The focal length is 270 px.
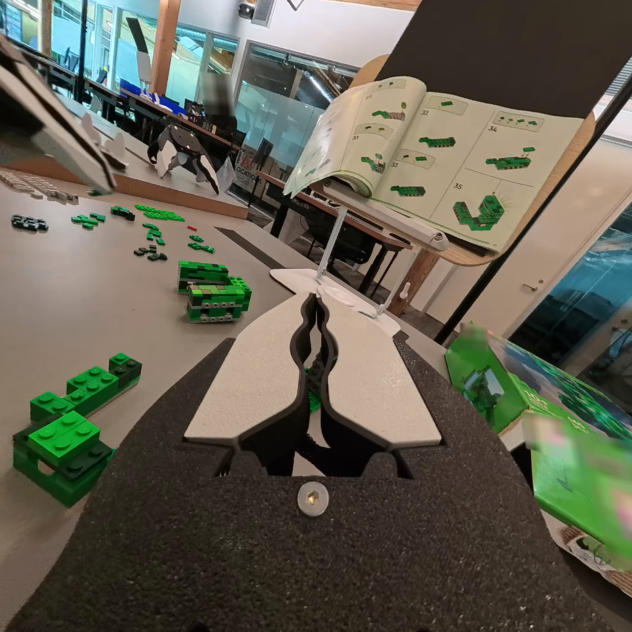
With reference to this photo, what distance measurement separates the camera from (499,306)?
10.589 ft

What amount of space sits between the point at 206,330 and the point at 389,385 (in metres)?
0.21

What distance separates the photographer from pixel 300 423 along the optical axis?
7.5 cm

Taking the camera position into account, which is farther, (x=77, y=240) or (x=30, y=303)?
(x=77, y=240)

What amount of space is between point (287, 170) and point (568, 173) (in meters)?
4.43

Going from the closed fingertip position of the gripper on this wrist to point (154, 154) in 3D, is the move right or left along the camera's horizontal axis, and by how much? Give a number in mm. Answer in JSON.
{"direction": "left", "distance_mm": 399}

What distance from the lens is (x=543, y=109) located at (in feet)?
1.08

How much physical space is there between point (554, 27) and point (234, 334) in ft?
1.77

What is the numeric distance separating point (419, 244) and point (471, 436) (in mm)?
350

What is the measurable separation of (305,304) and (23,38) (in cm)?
750.7

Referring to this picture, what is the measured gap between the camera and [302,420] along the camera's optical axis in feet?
0.25

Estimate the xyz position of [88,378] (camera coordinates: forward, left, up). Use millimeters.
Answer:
(146, 125, -34)

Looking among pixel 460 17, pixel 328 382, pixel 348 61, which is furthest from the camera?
pixel 348 61

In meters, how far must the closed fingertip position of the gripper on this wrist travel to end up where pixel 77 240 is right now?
0.30

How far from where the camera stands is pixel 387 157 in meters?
0.36

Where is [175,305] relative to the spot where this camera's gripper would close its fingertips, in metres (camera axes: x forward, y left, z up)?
(0.118, 0.139, 0.000)

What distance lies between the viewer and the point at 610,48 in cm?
30.9

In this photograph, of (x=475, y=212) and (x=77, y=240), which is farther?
(x=475, y=212)

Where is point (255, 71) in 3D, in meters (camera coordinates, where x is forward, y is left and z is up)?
(4.702, 1.065, 4.329)

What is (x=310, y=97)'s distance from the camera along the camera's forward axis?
426.3 cm

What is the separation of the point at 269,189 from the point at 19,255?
6.874 ft

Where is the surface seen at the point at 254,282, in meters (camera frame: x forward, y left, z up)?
(0.393, 0.091, 0.049)

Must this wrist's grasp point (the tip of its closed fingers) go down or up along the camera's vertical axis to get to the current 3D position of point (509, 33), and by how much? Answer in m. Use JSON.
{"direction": "up", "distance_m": 0.363}

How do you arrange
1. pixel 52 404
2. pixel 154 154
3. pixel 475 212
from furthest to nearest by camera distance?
pixel 154 154 > pixel 475 212 > pixel 52 404

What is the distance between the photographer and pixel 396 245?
75.68 inches

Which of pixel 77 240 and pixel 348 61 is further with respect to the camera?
pixel 348 61

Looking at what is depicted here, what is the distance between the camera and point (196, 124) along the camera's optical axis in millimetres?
2730
